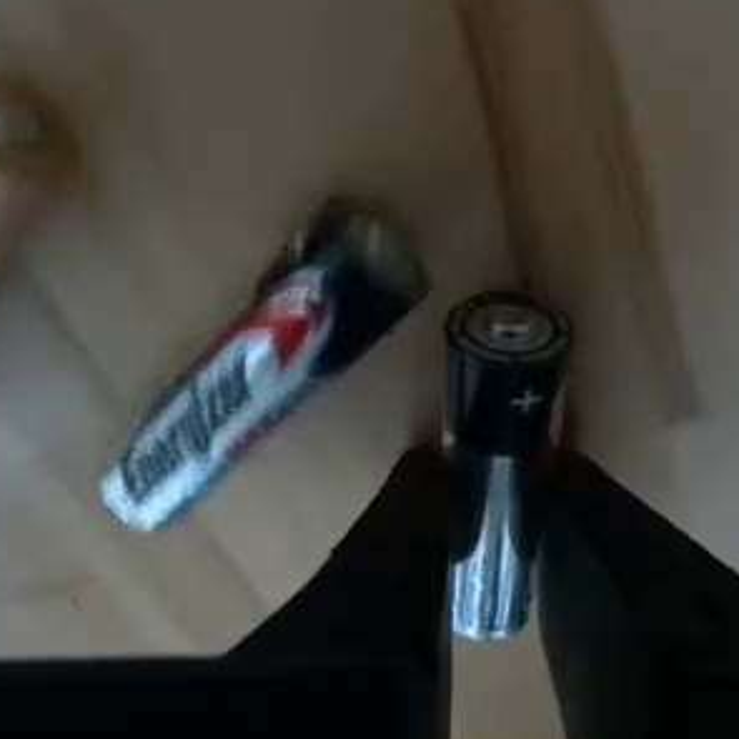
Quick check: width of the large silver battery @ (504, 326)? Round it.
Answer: Roughly 1 centimeter.
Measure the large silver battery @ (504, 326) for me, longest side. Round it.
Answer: Roughly 5 centimeters.
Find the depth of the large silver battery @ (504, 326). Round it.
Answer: Roughly 9 centimeters.
